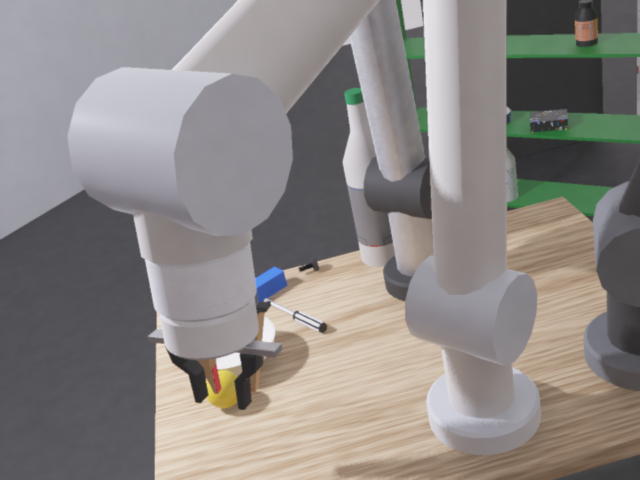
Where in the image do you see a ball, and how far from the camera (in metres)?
(226, 393), 1.044 metres

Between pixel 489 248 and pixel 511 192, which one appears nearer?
pixel 489 248

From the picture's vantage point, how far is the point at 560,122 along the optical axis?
77.92 inches

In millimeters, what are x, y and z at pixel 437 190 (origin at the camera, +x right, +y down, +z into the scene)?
(123, -52, 813)

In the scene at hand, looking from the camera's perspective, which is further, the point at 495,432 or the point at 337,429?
the point at 337,429

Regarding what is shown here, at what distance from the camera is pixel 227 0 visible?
4.786 m

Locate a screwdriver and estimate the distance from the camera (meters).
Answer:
(302, 318), 1.201 meters

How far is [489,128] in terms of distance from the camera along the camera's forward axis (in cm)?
77.0

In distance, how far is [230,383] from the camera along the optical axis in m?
1.050

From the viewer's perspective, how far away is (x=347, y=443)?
968mm

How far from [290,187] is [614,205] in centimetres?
272.7

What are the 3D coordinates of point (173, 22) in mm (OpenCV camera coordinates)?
(-841, -1249, 4448)

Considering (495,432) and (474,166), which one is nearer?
(474,166)

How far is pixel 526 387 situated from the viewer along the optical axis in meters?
0.942

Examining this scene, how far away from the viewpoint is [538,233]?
1314 millimetres

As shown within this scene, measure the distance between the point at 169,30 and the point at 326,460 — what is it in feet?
12.722

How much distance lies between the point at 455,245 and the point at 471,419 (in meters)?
0.229

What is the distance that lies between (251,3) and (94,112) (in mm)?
134

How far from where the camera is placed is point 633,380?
940mm
